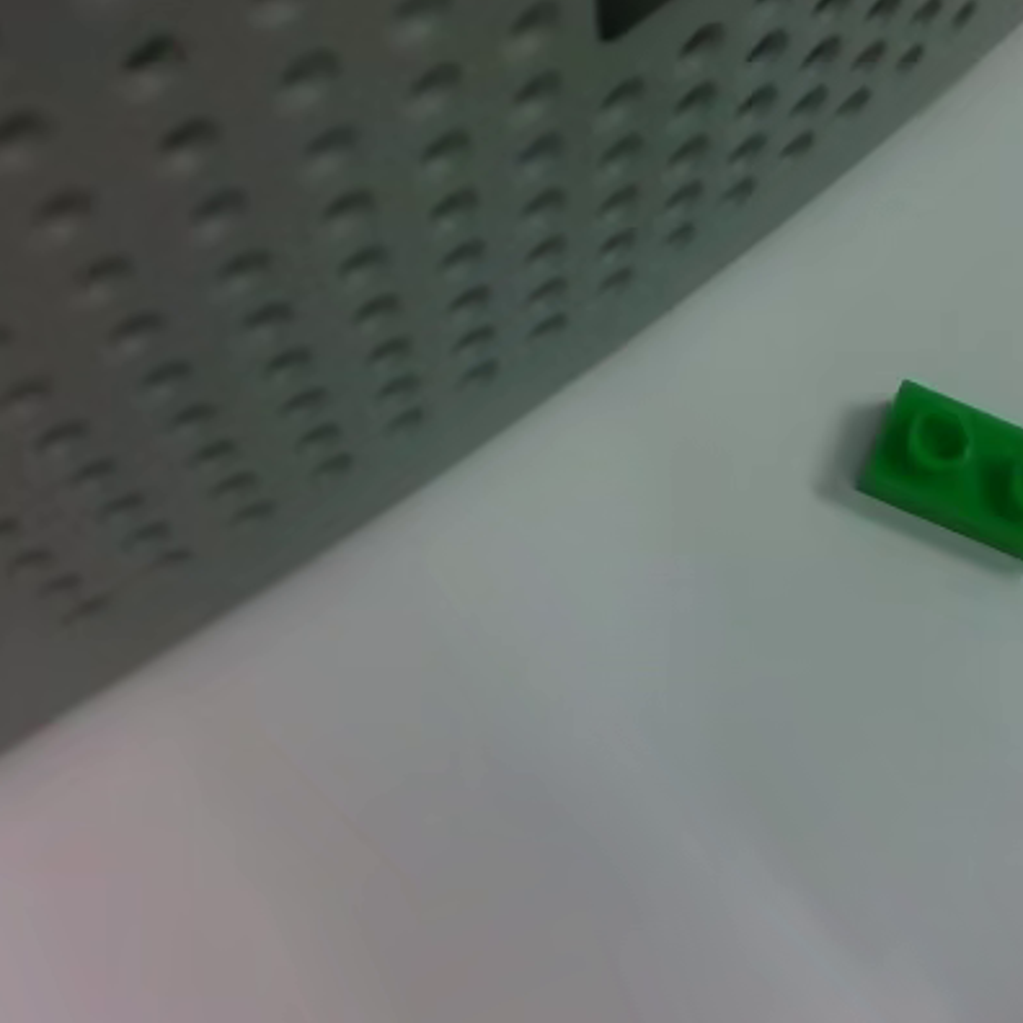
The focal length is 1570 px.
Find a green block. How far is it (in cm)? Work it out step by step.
Location: (980, 471)
Endpoints: (955, 532), (1002, 420)
Apparent size = √((1002 - 955)² + (532 - 420)²) = 121 px
True size ≈ 1.8 cm
Depth = focal length × true size / apparent size = 1570 × 1.8 / 121 = 23.4 cm
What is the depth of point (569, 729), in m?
0.217
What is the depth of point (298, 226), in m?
0.134
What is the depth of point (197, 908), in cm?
20.5
